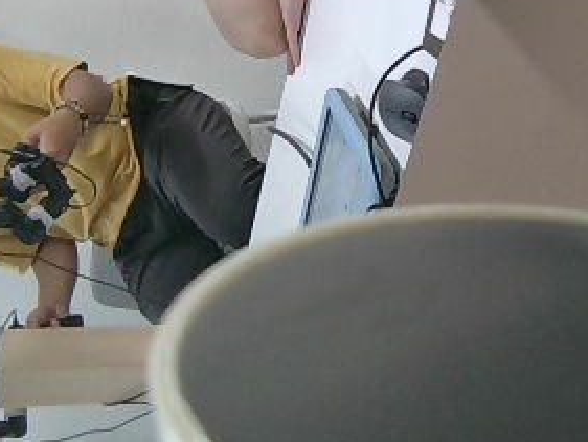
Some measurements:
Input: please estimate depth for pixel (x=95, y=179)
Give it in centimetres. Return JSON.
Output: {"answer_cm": 205.7}
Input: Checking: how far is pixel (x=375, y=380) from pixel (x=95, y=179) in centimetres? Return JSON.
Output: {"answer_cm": 195.9}
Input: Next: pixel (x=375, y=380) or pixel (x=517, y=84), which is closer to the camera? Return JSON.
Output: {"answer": "pixel (x=375, y=380)"}
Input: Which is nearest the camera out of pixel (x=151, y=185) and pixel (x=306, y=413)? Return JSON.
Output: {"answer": "pixel (x=306, y=413)"}
